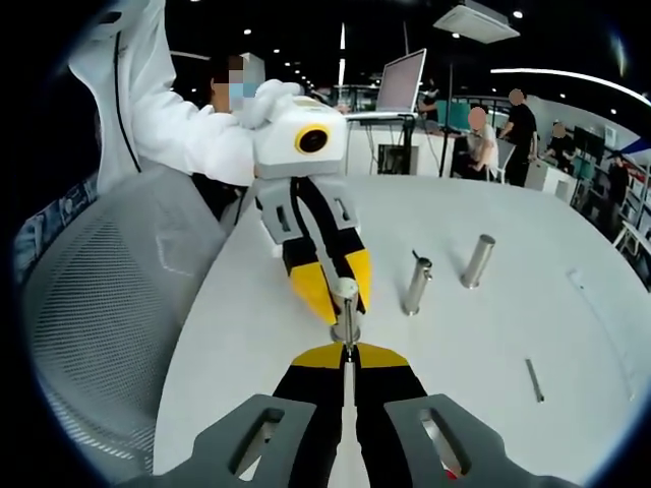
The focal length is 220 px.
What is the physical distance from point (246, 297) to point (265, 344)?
6.7cm

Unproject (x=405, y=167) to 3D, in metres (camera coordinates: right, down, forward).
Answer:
(0.286, -0.347, 0.840)

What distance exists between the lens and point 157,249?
0.220 m

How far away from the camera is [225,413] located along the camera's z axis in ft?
0.381

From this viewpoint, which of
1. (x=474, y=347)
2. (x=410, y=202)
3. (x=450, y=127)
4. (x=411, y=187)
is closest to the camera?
(x=474, y=347)

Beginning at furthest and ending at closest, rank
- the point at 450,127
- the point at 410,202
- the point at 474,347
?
the point at 450,127
the point at 410,202
the point at 474,347

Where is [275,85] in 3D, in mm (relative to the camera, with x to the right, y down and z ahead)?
(-50, -132, 132)

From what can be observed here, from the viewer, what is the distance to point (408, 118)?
0.548 meters

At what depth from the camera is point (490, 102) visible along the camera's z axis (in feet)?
10.320

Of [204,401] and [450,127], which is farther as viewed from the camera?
[450,127]

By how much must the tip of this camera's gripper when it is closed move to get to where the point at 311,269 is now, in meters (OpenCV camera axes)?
(-0.022, -0.047, 0.026)

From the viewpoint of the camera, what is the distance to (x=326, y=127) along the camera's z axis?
0.461 ft

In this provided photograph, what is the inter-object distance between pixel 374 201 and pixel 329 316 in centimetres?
31.0

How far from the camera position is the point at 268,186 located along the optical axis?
17.0 centimetres

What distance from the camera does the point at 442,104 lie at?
1.371 metres

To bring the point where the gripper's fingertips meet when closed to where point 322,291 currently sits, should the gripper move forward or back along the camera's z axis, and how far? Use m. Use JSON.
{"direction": "forward", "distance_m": 0.023}

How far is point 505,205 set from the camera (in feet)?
1.387

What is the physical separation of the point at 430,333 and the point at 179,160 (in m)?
0.365

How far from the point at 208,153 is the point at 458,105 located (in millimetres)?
1870

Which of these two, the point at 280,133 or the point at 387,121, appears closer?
the point at 280,133

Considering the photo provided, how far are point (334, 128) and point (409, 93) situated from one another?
1.971ft

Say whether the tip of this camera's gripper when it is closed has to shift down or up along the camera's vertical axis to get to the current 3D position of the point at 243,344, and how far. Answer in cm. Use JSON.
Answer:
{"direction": "down", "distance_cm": 2.6}

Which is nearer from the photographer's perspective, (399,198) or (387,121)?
(399,198)

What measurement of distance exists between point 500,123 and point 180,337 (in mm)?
5930

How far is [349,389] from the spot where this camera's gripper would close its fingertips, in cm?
5.3

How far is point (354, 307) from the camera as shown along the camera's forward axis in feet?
0.481

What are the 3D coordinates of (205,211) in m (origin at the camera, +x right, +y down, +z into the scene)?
(-0.212, -0.060, 0.300)
